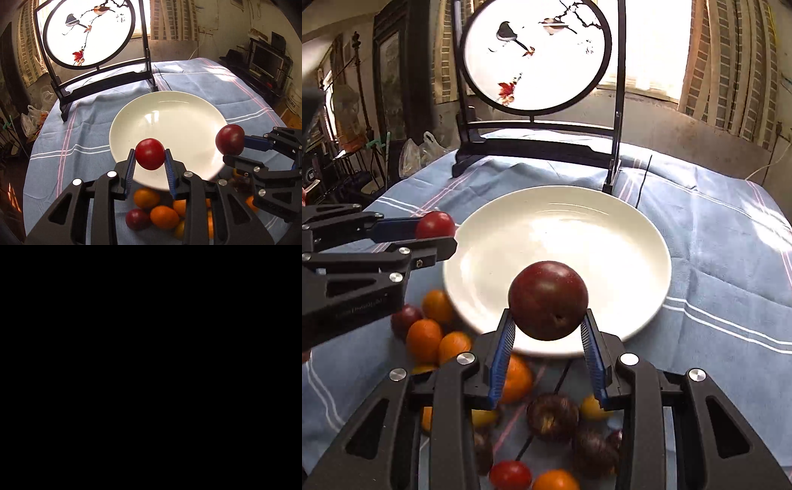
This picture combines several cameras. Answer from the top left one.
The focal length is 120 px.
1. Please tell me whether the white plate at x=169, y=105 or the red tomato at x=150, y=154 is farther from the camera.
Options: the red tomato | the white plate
the white plate
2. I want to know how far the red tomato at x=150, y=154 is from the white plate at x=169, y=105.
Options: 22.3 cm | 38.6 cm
22.3 cm
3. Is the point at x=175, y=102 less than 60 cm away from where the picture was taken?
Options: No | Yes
Yes
